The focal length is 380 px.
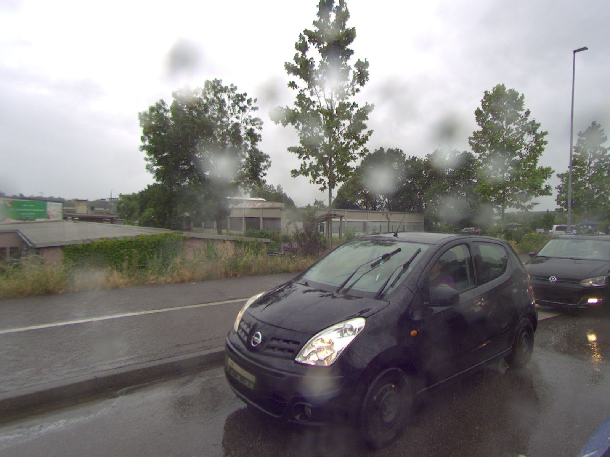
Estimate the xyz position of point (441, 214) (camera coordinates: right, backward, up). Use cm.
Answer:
(2695, -7339, 272)

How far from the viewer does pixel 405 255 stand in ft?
14.6

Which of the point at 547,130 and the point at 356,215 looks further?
the point at 356,215

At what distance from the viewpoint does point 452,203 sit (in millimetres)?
59376

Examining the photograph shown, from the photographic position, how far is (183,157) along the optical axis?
107 ft

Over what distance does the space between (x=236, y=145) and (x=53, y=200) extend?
2767 centimetres

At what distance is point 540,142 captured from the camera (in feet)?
63.3

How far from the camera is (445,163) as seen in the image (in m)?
63.3

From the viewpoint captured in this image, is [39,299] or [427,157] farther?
[427,157]

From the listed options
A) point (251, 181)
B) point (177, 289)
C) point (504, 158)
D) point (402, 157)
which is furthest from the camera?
point (402, 157)

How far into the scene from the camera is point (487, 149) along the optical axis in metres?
20.1

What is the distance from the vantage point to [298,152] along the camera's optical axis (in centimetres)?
1290

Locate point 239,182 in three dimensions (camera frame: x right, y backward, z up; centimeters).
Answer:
(-707, -4147, 483)

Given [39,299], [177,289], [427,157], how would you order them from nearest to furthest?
[39,299]
[177,289]
[427,157]

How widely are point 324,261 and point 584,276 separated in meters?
5.29

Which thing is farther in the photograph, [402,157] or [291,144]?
[402,157]

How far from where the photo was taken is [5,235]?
31.0 metres

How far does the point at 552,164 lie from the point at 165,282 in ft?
66.7

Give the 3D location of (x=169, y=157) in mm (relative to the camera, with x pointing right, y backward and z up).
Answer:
(-10679, -30198, 5367)

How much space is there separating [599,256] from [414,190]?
67.8m

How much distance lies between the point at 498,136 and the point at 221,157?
2577 centimetres

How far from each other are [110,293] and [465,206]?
193 feet

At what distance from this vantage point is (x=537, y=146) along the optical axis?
64.0 ft
